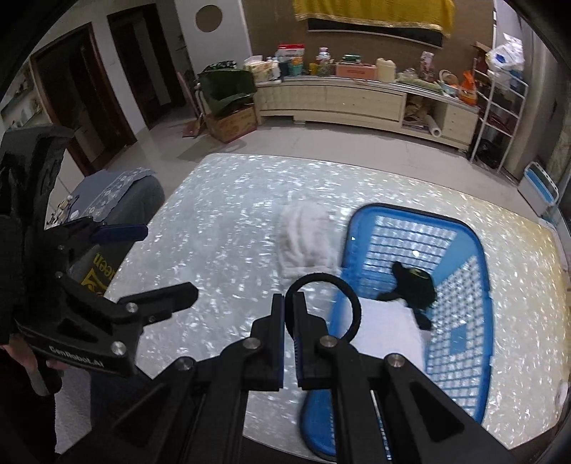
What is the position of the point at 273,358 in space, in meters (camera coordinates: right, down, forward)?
(-0.005, 0.044, 0.075)

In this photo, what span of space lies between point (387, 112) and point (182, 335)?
5.467ft

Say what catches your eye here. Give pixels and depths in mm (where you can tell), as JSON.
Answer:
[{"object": "blue basket", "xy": [478, 257]}, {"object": "black hair tie", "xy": [323, 281]}, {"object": "white cloth", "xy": [388, 332], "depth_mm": 196}]

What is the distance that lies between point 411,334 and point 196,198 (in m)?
0.52

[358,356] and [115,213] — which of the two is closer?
[358,356]

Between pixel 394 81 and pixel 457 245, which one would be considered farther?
pixel 394 81

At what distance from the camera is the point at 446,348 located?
0.655 ft

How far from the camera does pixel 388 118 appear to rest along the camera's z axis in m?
1.26

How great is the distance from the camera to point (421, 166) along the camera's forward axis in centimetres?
113.7

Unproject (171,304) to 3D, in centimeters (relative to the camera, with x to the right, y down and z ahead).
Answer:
(-6.5, 3.4, 10.7)

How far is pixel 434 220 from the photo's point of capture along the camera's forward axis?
0.726 ft

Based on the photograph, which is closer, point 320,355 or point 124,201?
point 320,355

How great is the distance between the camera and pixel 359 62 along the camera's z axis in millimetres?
1018

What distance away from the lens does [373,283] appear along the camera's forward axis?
1.057 feet

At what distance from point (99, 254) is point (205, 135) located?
1.57 metres

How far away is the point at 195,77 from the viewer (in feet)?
5.13

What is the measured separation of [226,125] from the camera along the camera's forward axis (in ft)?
4.65

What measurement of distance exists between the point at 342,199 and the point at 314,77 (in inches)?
50.31
